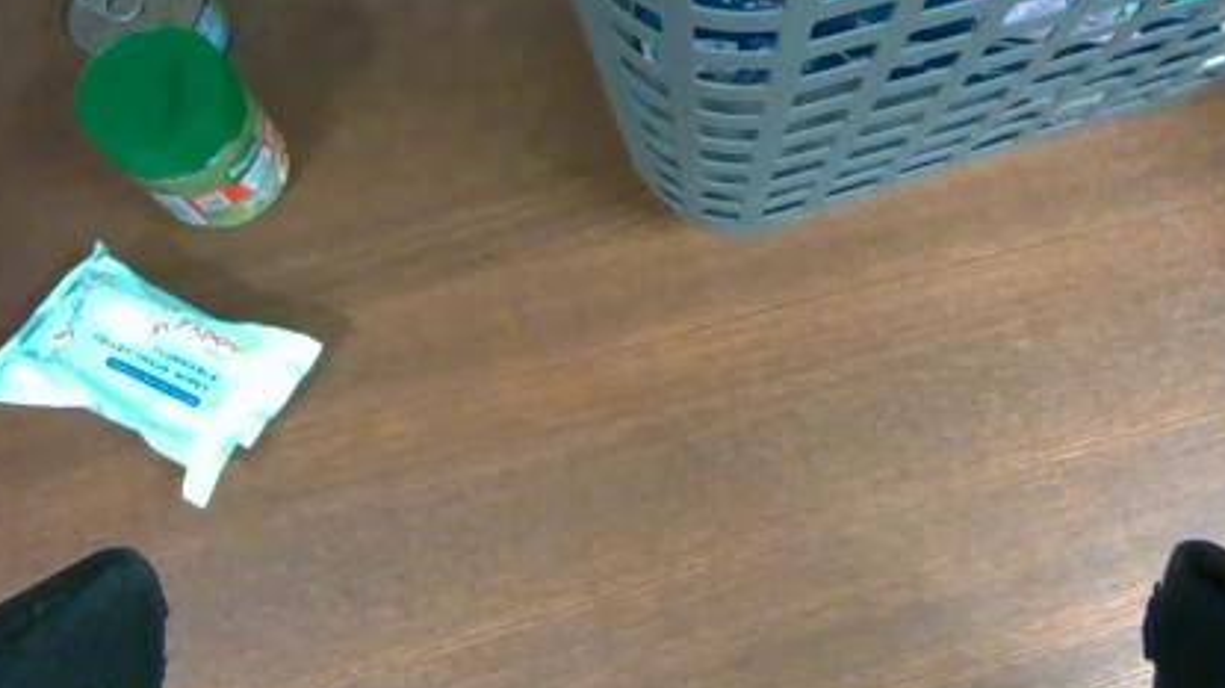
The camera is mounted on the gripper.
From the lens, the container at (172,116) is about 41.4 cm away.
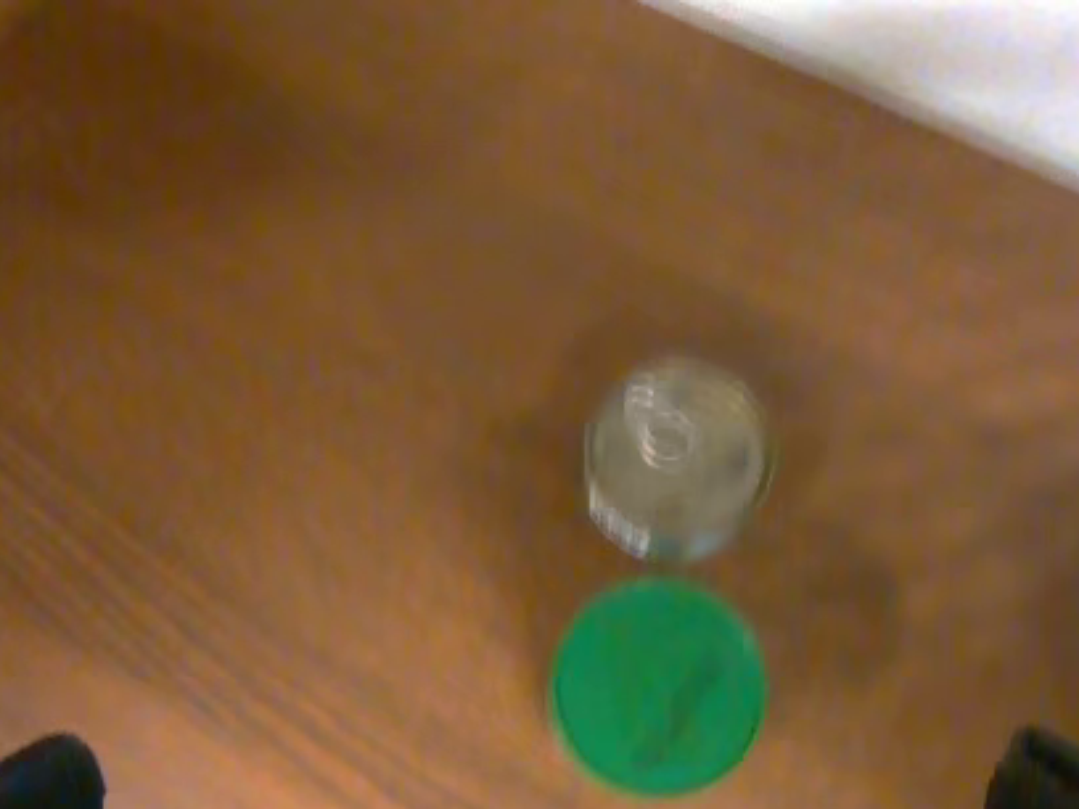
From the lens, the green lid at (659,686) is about 26.6 cm away.
